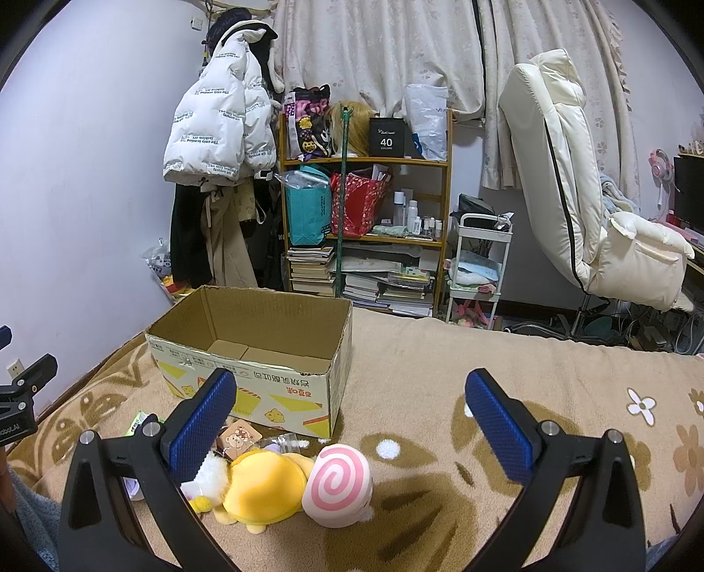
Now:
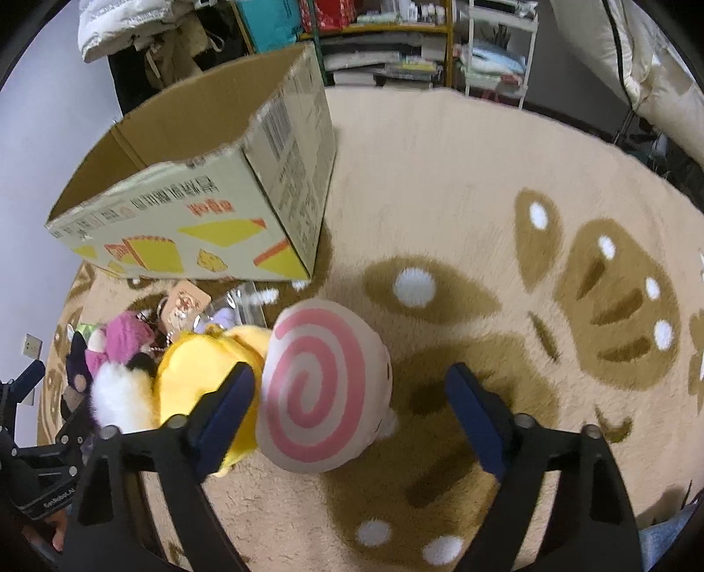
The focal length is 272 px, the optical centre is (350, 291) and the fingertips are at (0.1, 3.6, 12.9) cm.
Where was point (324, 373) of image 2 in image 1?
[344, 473]
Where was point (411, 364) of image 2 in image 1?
[383, 486]
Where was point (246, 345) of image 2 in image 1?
[295, 462]
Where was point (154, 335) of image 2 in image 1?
[216, 445]
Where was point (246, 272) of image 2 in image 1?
[293, 427]
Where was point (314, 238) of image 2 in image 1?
[335, 417]
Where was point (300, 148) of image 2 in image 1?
[340, 369]
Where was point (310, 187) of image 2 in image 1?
[339, 389]
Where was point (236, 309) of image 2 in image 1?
[282, 446]
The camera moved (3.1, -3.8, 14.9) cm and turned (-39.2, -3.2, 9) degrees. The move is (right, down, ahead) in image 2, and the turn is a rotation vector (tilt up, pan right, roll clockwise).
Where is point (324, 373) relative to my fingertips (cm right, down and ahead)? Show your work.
Match in image 1: (344, 473)
Lens distortion: too large to triangulate
Depth by eye ≈ 10.8 cm
Right of the camera = (x - centre x) · depth / focal length = (324 - 350) · 10.8 / 272 = -1.0 cm
Down from the camera = (y - centre y) · depth / focal length = (373 - 291) · 10.8 / 272 = 3.3 cm
From the fingertips = (right, down, depth) - fingertips = (-1.0, 3.3, 10.8) - (0.1, 3.6, 12.9) = (-1.1, -0.3, -2.1) cm
If I closed now, would that point be between the fingertips? yes
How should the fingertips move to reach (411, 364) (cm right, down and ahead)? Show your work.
Match in image 1: (383, 486)
Lens distortion: too large to triangulate
Depth by eye ≈ 15.4 cm
Right of the camera ≈ 3.6 cm
Down from the camera ≈ 4.3 cm
From the fingertips = (right, down, depth) - fingertips = (3.6, 4.3, 15.4) - (0.1, 3.6, 12.9) = (3.5, 0.7, 2.5) cm
If I closed now, would that point be between the fingertips? no
